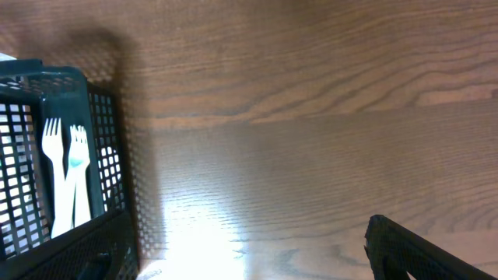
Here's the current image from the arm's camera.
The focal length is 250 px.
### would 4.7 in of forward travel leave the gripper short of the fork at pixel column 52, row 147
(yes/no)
Yes.

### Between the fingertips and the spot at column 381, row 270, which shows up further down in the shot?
In the shot, the spot at column 381, row 270 appears further down.

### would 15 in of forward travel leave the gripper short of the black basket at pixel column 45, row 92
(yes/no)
No.

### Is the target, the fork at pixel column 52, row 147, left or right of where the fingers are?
It's left for the fork at pixel column 52, row 147.

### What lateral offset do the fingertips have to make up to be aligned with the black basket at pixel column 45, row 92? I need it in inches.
Best guess: 10 in left.

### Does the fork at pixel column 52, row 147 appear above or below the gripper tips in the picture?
In the picture, the fork at pixel column 52, row 147 is above the gripper tips.

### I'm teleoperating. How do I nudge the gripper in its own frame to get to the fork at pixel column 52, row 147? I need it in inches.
It's 10 in left, 3 in down and 9 in forward.

